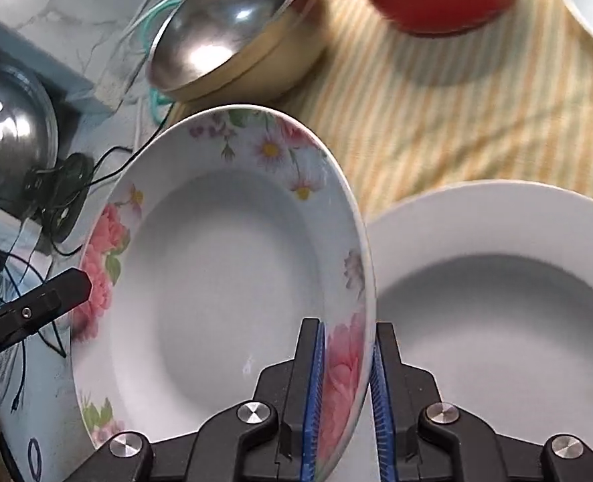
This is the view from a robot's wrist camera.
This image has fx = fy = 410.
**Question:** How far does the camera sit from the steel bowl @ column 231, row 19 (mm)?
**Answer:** 285mm

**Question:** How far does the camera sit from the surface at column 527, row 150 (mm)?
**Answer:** 172mm

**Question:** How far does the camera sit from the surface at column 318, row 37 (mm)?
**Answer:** 233mm

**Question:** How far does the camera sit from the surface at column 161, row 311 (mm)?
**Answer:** 197mm

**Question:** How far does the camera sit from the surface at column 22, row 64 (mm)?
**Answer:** 501mm

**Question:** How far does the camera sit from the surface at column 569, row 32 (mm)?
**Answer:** 173mm

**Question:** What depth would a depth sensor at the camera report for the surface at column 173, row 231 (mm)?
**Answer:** 200mm

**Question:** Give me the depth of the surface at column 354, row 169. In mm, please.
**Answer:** 226mm

